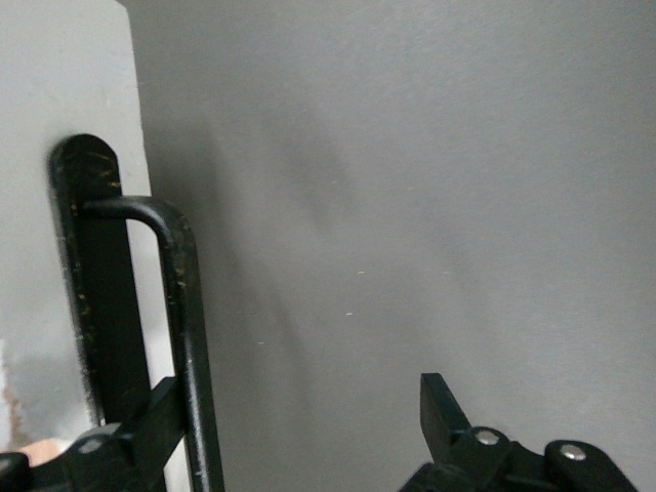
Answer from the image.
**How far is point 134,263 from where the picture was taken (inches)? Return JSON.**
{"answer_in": 6}

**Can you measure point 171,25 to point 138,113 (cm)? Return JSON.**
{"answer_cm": 15}

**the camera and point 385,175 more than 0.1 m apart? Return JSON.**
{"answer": true}

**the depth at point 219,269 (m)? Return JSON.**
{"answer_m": 0.30}

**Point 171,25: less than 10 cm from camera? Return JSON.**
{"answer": false}

